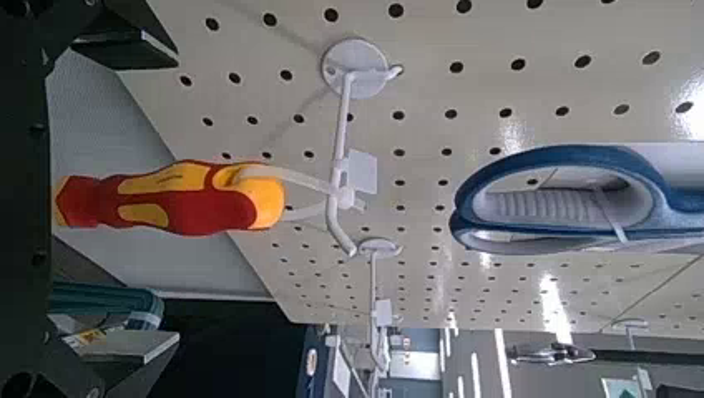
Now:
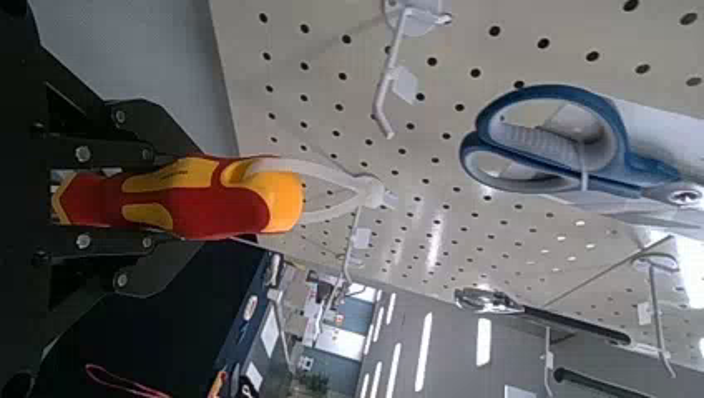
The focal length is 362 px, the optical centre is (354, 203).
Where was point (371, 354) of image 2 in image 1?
[448, 369]
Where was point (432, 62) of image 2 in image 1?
[398, 116]
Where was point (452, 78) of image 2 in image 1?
[427, 126]
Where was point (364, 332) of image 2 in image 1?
[435, 349]
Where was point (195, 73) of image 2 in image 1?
hidden
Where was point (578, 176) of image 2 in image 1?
[611, 233]
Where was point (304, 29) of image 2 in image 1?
[252, 120]
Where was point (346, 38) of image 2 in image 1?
[298, 118]
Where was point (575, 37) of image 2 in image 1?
[553, 47]
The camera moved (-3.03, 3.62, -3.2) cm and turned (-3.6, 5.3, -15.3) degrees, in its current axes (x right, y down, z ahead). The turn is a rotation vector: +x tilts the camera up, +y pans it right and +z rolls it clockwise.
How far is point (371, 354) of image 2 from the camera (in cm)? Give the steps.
In image 1: (448, 369)
Lens distortion: small
Without the rotation = (448, 369) rotated by (3.6, -5.3, 15.3) degrees = (369, 354)
Disparity in x = 369 − 371 = -2 px, too small to triangulate
Depth by eye ≈ 305.0 cm
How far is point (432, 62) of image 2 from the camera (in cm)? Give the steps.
In image 1: (398, 116)
Lens distortion: small
Without the rotation = (398, 116) rotated by (3.6, -5.3, 15.3) degrees = (390, 103)
Disparity in x = 390 − 432 = -42 px
Pixels from centre = 390 − 354 = 36 px
Depth = (focal length × move right − pixels from centre × move ahead) ÷ disparity = (362 × (-3.03) − 36 × (-3.2)) ÷ (-42) = (-1096.86 − (-115.2)) ÷ (-42) = -981.66 ÷ (-42) = 23.4 cm
